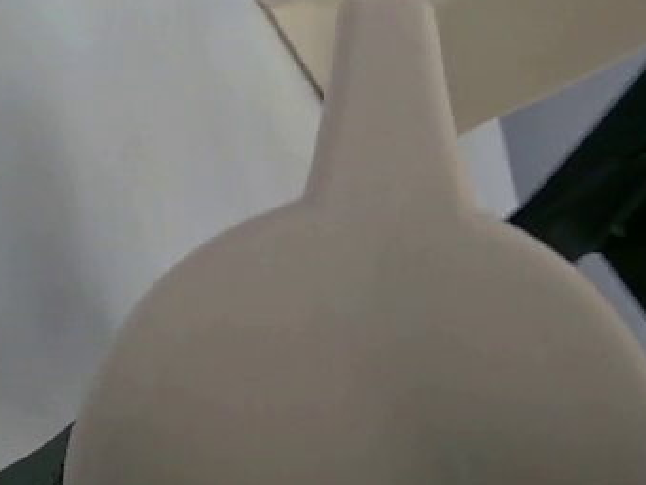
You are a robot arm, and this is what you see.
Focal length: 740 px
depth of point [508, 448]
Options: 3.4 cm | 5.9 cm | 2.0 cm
5.9 cm

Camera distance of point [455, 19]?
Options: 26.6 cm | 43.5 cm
43.5 cm

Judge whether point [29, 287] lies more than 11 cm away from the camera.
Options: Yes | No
Yes

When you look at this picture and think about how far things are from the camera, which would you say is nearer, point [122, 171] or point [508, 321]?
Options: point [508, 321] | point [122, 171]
point [508, 321]

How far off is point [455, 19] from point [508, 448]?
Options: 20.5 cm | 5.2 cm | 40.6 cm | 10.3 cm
40.6 cm

